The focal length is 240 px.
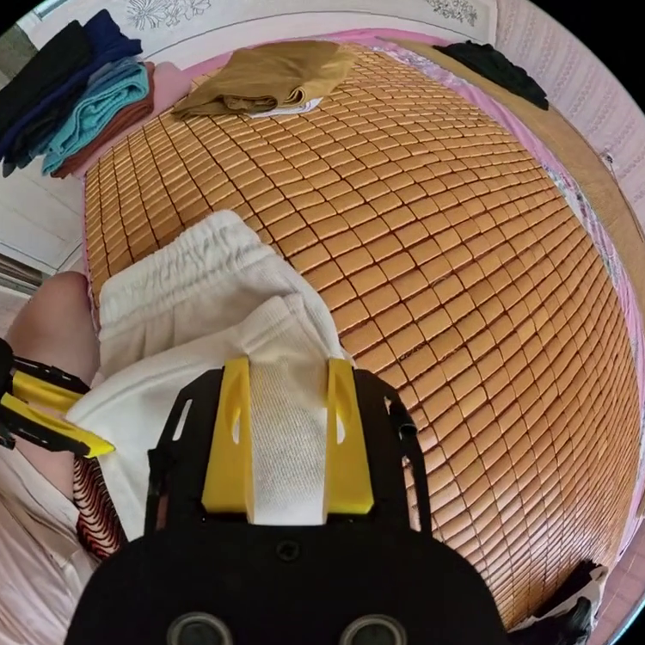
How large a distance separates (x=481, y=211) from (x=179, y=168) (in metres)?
0.454

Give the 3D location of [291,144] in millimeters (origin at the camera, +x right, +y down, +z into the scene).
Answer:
(-38, -271, 314)

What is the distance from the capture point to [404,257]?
0.883 ft

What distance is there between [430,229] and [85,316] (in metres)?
0.518

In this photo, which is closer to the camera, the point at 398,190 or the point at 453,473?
the point at 453,473

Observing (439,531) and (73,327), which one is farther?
(73,327)

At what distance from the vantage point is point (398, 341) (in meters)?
0.245

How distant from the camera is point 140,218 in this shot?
0.279 metres

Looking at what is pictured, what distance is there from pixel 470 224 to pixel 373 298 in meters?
0.188

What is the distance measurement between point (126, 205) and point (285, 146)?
264 mm

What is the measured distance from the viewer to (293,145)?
314 mm

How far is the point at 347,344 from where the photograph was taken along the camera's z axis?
239mm

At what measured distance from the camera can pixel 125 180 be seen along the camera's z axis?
0.306 meters

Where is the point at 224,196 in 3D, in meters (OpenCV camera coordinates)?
(-0.123, -0.171, 0.283)

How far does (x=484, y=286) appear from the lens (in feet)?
0.876

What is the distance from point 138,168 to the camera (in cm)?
31.1

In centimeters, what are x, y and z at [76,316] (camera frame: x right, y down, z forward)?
(-37.9, -2.9, 25.3)

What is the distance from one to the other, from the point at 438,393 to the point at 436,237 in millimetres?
182

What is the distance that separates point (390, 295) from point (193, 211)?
267 mm

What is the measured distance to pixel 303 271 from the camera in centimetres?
25.5

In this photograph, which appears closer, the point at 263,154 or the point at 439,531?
the point at 439,531
